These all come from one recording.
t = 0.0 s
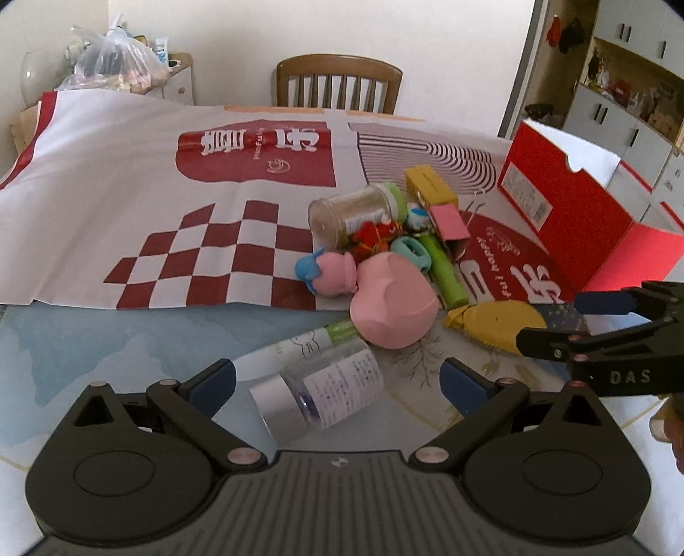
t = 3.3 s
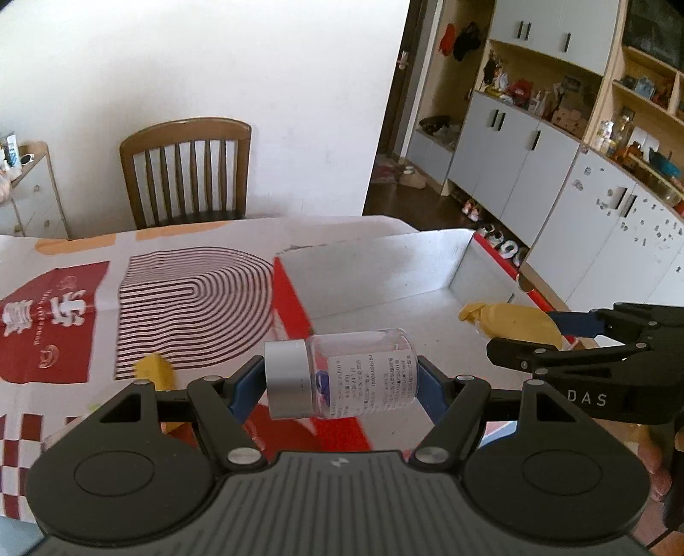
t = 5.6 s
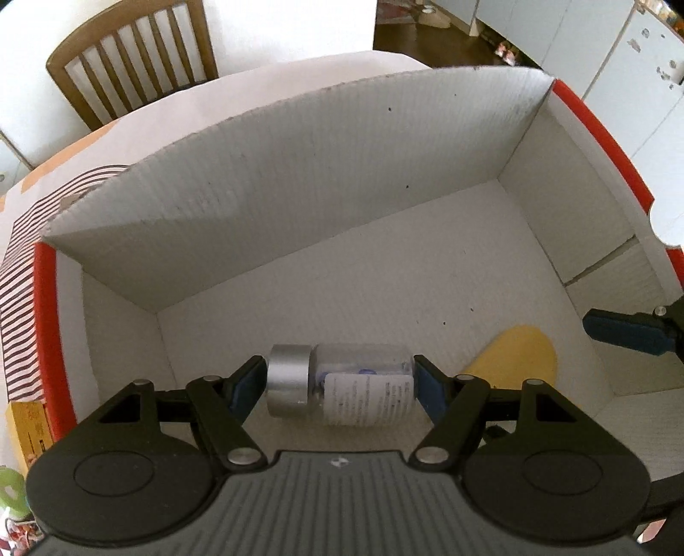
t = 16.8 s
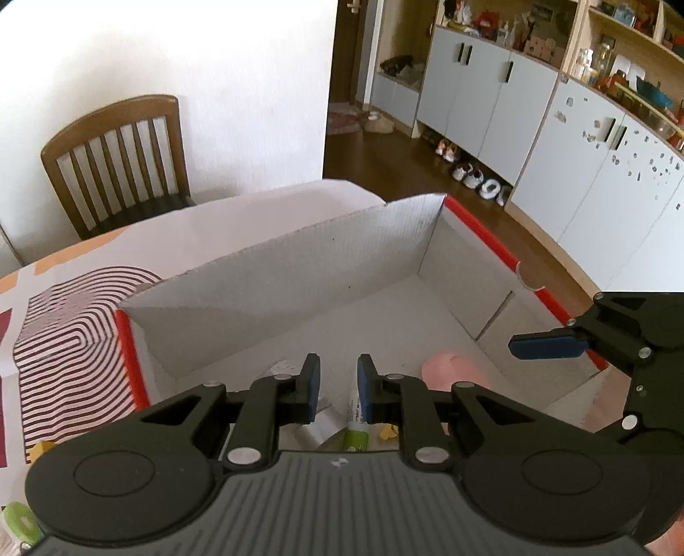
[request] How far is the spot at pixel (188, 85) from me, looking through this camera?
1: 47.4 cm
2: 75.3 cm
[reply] 2: 75.3 cm
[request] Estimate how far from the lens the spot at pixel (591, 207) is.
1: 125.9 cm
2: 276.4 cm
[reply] 1: 125.9 cm
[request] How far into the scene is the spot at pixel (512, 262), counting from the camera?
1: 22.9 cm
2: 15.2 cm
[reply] 1: 22.9 cm
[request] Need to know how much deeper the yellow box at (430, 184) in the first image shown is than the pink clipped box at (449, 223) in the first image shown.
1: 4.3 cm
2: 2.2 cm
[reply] 1: 4.3 cm
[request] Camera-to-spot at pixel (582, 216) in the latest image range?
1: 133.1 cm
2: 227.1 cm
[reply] 1: 133.1 cm
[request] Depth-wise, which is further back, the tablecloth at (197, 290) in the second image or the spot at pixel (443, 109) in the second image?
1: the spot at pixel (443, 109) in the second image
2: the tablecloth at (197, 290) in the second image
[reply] 1: the spot at pixel (443, 109) in the second image
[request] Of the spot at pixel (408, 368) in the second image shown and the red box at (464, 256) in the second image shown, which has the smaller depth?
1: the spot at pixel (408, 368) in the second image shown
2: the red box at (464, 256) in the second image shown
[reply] 1: the spot at pixel (408, 368) in the second image shown
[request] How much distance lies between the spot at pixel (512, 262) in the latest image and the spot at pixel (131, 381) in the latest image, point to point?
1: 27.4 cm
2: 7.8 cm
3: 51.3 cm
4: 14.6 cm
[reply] 1: 27.4 cm
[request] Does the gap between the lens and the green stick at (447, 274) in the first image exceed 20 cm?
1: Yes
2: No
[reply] 1: Yes
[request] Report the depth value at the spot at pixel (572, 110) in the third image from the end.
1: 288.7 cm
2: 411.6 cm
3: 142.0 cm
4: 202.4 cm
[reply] 3: 142.0 cm
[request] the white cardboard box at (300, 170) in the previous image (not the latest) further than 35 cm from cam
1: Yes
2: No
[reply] 2: No
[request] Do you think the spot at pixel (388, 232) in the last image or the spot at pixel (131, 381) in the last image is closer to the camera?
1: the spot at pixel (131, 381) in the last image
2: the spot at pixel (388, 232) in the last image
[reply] 1: the spot at pixel (131, 381) in the last image
